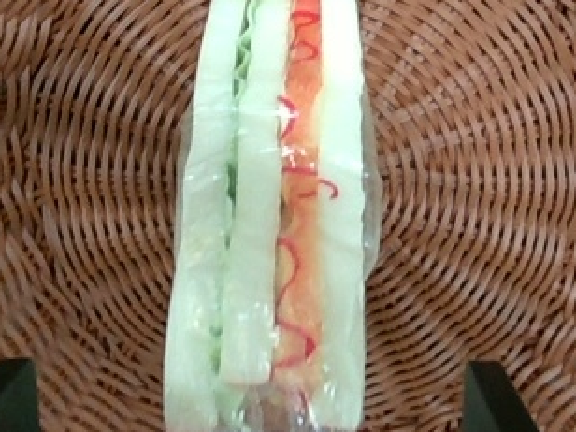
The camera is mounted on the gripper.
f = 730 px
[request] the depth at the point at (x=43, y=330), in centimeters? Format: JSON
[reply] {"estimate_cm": 28.4}
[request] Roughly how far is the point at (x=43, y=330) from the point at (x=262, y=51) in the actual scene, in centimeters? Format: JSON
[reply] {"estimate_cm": 14.4}
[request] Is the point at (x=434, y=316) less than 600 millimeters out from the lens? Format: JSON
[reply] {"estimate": true}
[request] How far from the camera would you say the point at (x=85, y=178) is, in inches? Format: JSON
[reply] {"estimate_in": 11.0}
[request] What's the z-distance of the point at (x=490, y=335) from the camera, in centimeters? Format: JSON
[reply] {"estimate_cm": 28.8}
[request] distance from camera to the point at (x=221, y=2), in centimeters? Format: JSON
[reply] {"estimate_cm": 22.7}
